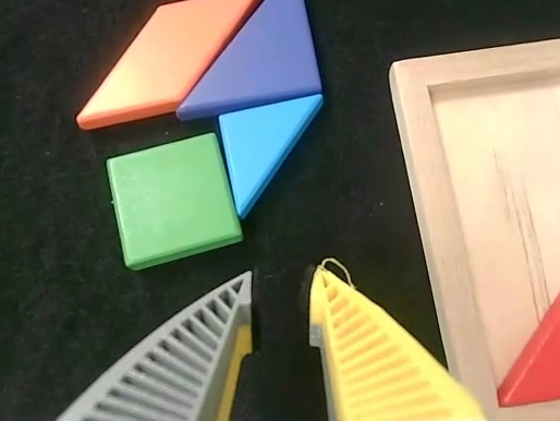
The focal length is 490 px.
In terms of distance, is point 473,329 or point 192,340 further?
point 473,329

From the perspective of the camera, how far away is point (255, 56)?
0.518 ft

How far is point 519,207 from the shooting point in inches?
6.10

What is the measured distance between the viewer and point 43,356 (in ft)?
0.48

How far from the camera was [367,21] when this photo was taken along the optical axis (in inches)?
6.72

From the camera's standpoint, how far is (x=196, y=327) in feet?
0.35

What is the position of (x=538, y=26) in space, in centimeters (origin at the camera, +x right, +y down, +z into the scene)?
(8.9, -6.3, 17.0)

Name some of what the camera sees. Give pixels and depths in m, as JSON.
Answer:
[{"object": "green square", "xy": [173, 197], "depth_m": 0.146}]

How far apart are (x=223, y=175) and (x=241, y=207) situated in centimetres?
1.1

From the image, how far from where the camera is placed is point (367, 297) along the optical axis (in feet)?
0.49

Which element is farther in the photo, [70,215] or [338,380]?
[70,215]

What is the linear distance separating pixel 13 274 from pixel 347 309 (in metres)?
0.10

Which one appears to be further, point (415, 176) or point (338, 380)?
point (415, 176)

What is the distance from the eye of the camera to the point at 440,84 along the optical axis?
161mm

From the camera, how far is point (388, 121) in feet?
0.53

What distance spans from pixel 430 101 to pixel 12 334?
0.481 ft

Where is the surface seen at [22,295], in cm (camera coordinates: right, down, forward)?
(-7.7, 2.5, 15.0)

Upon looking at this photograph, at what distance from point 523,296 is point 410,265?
3.4 centimetres
